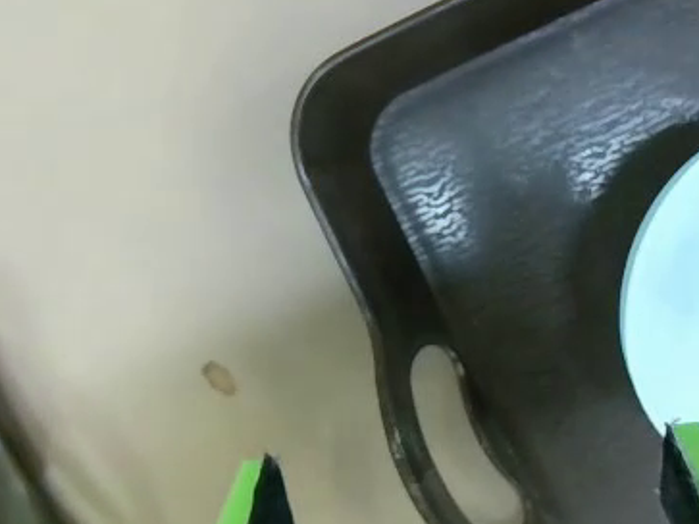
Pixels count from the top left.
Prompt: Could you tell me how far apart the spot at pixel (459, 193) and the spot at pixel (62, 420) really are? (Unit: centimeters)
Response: About 19.9 cm.

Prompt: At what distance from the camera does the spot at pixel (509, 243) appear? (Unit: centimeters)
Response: Around 23.8 cm.

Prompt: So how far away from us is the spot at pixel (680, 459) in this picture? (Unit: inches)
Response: I'd say 4.4 in.

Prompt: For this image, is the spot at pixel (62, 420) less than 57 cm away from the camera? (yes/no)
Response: yes

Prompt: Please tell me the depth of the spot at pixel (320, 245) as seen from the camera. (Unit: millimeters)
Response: Approximately 253 mm.

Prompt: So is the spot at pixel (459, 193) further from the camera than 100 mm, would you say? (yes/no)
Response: yes

